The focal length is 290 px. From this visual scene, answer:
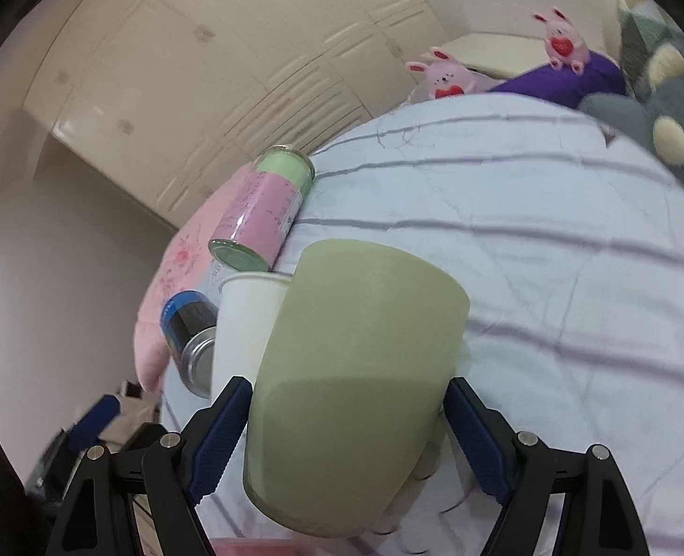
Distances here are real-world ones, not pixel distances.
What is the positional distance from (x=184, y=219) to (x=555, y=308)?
2309 millimetres

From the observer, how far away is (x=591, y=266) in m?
0.104

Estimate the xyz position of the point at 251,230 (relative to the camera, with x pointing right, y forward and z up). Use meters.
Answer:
(-0.082, 0.252, 0.044)

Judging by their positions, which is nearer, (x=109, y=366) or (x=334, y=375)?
(x=334, y=375)

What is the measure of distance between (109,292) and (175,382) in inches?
105.28

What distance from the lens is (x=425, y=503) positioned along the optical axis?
96 millimetres

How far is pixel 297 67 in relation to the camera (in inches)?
55.04

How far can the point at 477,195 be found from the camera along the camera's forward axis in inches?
6.82

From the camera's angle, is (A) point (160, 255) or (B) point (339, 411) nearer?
(B) point (339, 411)

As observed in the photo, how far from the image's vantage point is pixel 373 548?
0.094m

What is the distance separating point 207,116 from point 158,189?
64.9 cm

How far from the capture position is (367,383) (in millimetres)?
84

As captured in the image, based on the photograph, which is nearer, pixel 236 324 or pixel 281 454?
pixel 281 454

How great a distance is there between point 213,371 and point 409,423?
5.06 inches

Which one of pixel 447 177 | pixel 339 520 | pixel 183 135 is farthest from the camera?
pixel 183 135

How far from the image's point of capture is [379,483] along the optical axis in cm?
8.3

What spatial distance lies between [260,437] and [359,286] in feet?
0.213

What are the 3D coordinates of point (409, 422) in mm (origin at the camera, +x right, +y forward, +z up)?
(23, 88, -49)

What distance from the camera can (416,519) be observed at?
94 millimetres

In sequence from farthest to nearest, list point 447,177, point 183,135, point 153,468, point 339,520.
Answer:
point 183,135 > point 447,177 > point 339,520 > point 153,468

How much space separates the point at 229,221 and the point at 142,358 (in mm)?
982

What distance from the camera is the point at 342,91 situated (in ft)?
5.092

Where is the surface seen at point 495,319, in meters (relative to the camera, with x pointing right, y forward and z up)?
(0.075, 0.126, -0.019)
